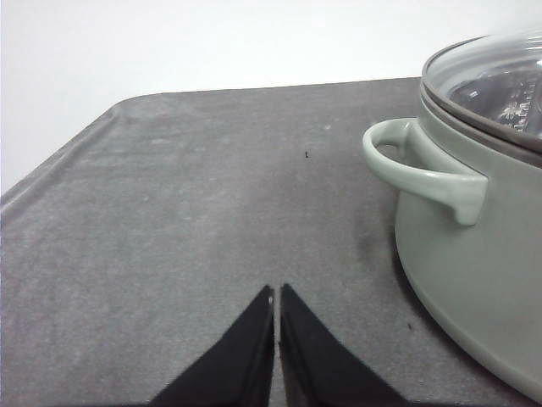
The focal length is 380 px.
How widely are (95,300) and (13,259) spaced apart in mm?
111

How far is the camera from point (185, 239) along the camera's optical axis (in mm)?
352

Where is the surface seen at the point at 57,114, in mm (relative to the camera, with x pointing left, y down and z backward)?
(444, -176, -764)

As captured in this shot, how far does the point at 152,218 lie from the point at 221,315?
0.506 ft

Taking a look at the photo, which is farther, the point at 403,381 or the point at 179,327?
the point at 179,327

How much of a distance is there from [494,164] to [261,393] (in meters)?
0.128

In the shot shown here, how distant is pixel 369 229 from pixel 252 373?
0.914ft

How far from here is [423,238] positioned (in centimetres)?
21.8

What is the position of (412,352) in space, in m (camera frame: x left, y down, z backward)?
(-0.081, 0.092, -0.238)

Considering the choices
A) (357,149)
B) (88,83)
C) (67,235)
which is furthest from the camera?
(88,83)

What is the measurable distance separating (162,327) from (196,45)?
55.7cm

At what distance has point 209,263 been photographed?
12.68 inches

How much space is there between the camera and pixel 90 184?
1.490 ft

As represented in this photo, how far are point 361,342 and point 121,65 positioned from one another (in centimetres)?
67.1

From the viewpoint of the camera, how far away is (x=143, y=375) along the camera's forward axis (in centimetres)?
24.1

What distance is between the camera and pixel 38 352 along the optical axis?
0.855 ft

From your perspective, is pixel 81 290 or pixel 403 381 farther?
pixel 81 290

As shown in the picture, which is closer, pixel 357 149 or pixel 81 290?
pixel 81 290

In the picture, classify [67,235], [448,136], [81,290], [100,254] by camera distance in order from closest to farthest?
[448,136]
[81,290]
[100,254]
[67,235]

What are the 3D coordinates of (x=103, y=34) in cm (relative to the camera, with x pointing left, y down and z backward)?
(31.4, -29.7, -68.3)

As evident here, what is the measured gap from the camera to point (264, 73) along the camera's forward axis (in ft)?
2.317

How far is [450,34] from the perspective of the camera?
0.658 m

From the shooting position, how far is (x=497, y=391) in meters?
0.213
